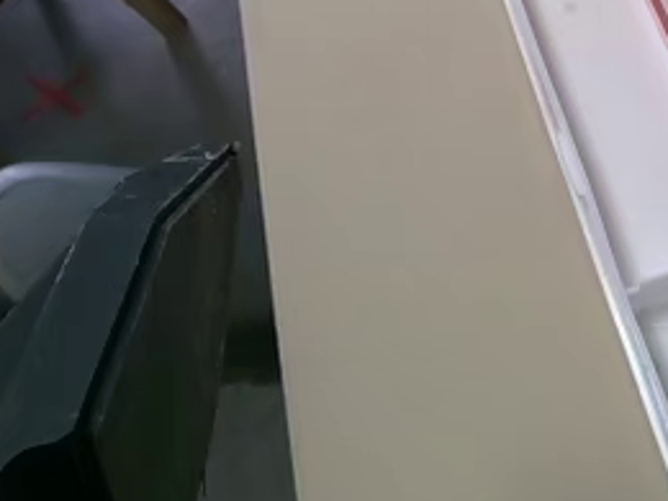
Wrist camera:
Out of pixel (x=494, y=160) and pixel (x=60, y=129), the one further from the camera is pixel (x=60, y=129).
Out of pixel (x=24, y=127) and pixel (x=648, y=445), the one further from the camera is pixel (x=24, y=127).
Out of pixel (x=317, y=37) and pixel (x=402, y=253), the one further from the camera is pixel (x=317, y=37).
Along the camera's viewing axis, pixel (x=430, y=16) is twenty-nine centimetres out.
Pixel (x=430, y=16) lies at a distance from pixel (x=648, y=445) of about fourteen centimetres.
